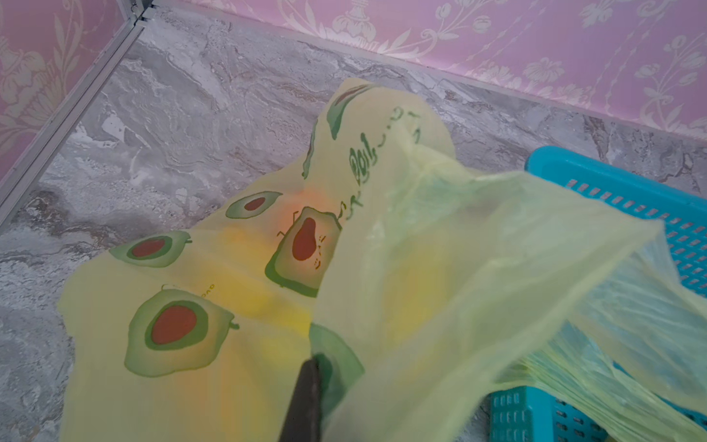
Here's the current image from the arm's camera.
How far is the surface at [96, 243] to the surface at [344, 427]? Answer in centimetres. Digits only. 31.0
Camera distance of the surface at [51, 402]? Answer in centimetres. Digits only. 23.1
How far into the scene is the surface at [344, 427], counting from the camera? Answer in centimetres. Digits only. 7.2
What's the depth of the surface at [130, 116] in this frame? Answer in centimetres. Digits only. 33.3
between the surface at [179, 75] and the surface at [96, 243] which is further from camera surface at [179, 75]
Give the depth of the surface at [181, 194] relative to the camera. Answer in centimetres. Digits only. 31.4
